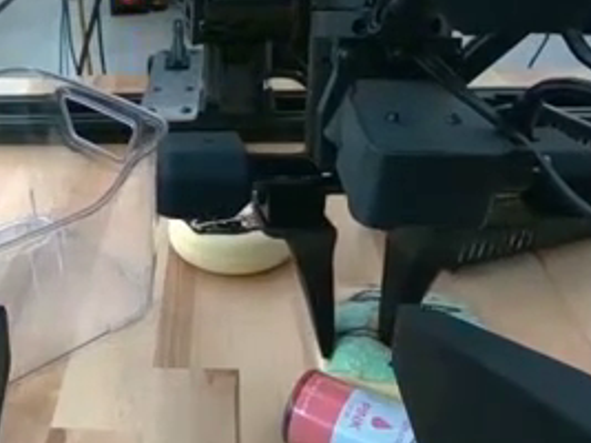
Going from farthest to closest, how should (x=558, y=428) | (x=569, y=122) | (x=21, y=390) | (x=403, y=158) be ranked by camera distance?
(x=569, y=122) → (x=21, y=390) → (x=403, y=158) → (x=558, y=428)

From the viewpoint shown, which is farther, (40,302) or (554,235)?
(554,235)

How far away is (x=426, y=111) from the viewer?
0.273 metres

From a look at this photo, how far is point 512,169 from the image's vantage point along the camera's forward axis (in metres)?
0.259

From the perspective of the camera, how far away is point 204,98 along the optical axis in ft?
1.961

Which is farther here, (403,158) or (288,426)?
(288,426)

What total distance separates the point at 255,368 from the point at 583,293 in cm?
19.7

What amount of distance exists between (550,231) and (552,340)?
85 mm

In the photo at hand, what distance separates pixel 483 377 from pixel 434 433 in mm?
15

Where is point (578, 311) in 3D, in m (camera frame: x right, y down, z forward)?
(0.148, 0.048, 0.429)

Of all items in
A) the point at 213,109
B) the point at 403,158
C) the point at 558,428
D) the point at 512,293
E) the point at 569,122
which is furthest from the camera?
the point at 213,109

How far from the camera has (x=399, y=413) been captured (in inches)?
11.94

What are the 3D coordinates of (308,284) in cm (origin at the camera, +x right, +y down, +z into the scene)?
(0.4, 2.8, 32.9)

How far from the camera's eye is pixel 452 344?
97 mm

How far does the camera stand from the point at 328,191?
1.031ft

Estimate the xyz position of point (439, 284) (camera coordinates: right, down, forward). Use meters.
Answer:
(0.080, 0.036, 0.444)

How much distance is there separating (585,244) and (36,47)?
3532 millimetres

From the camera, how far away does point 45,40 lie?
12.028 feet

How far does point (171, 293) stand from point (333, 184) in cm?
14.8

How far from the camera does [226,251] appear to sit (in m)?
0.425

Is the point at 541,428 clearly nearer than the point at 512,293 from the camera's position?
Yes

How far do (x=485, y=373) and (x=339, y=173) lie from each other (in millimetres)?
198

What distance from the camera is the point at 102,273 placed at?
1.246ft
